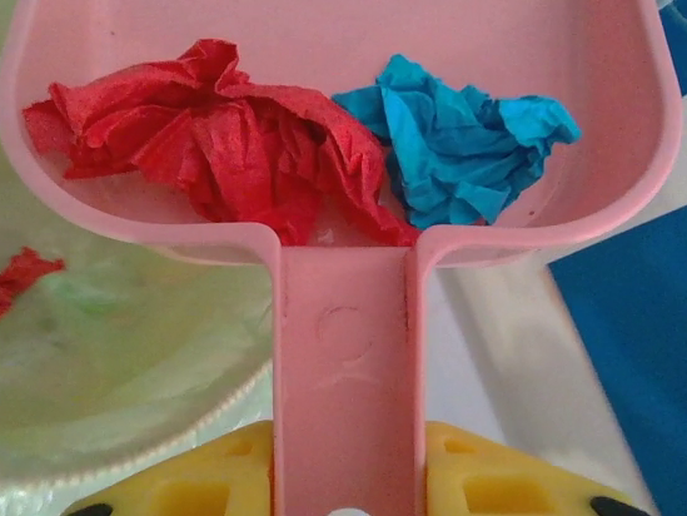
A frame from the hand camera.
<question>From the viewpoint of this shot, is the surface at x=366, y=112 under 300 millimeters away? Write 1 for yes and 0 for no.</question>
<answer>1</answer>
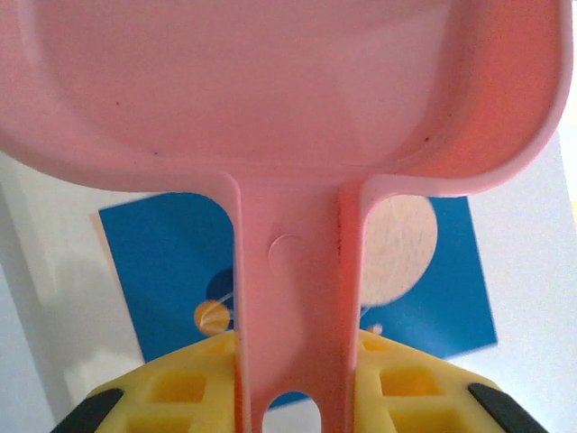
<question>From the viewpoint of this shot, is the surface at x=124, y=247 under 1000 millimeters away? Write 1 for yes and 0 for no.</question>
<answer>1</answer>
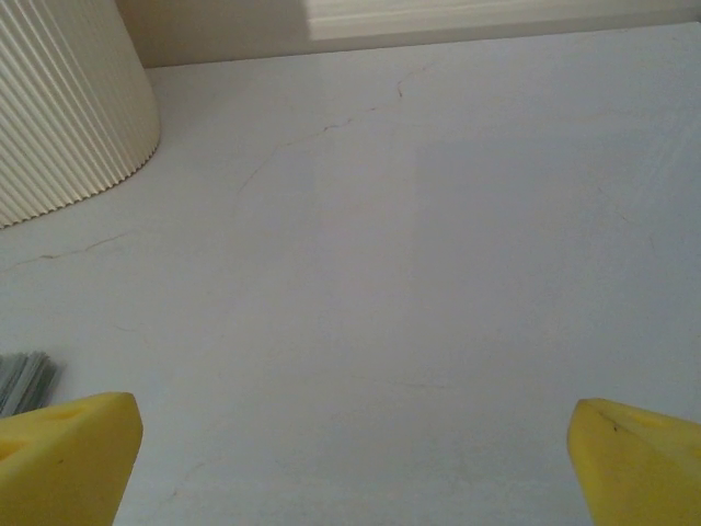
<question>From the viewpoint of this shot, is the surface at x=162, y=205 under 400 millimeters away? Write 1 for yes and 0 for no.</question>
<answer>1</answer>
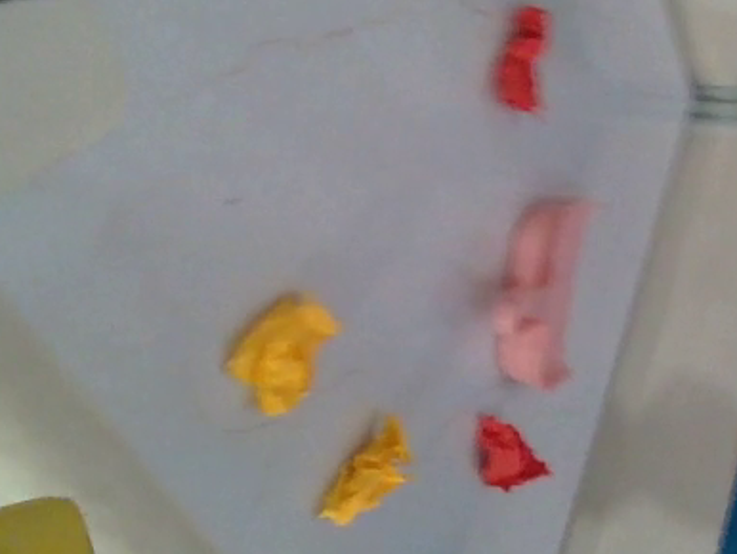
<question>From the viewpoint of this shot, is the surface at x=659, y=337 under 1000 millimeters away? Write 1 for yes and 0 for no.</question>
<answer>1</answer>
